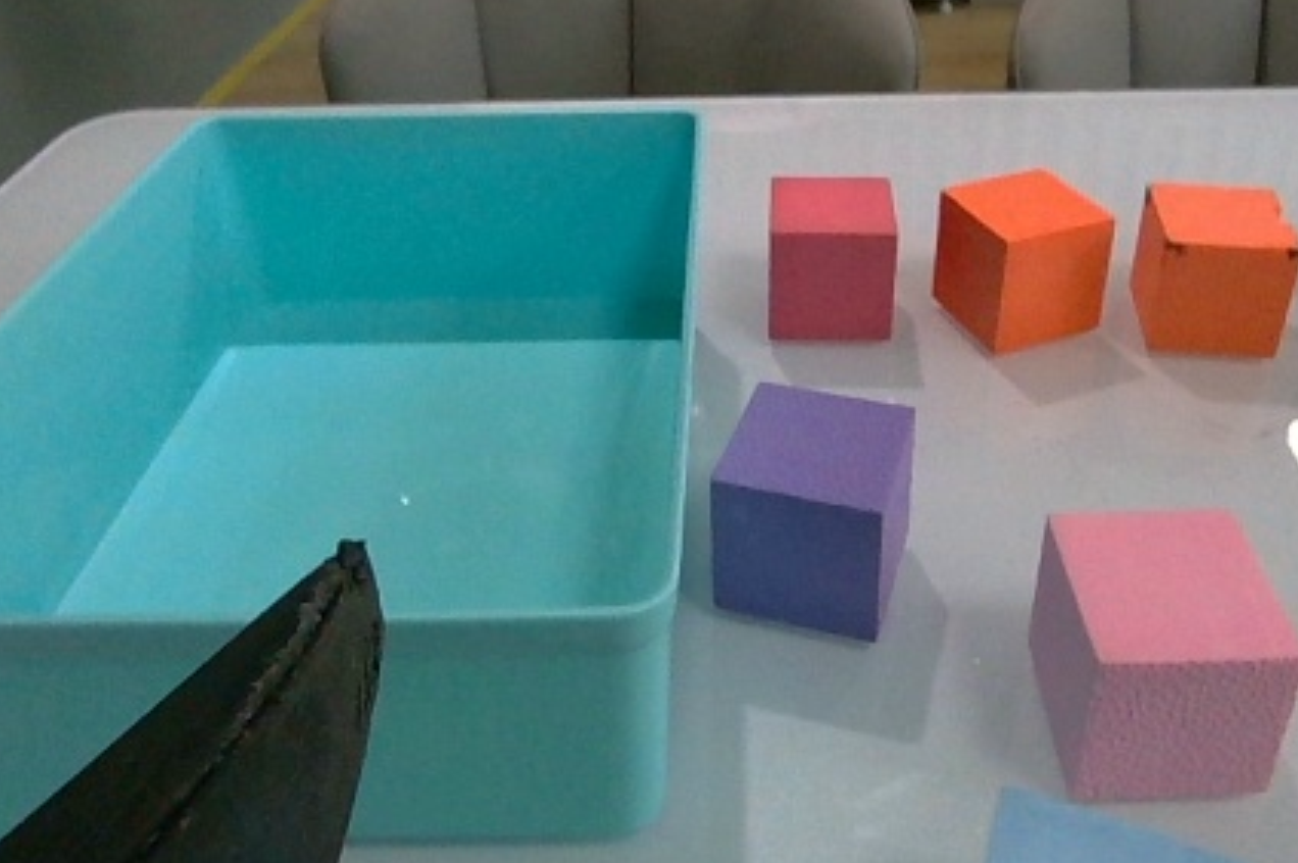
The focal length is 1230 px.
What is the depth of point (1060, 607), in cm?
37.1
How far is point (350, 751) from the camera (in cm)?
9.2
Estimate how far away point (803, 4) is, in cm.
97.1
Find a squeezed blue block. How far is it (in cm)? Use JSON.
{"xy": [812, 475], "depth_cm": 39.9}
